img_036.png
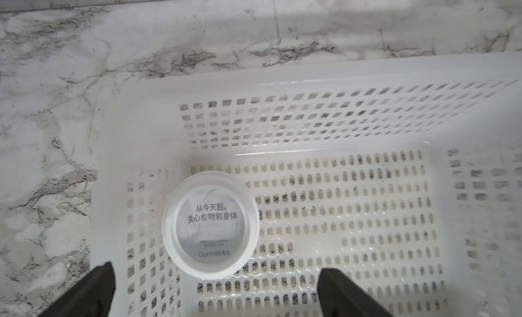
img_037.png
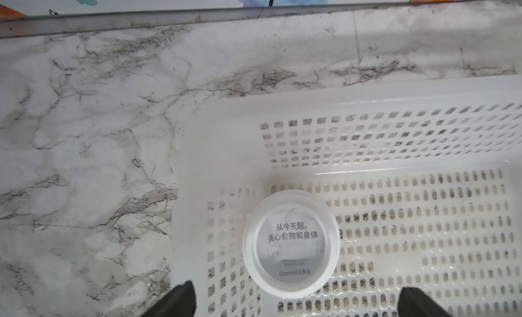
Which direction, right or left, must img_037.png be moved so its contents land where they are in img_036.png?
left
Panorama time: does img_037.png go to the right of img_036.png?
no
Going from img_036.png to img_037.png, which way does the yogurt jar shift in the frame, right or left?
right
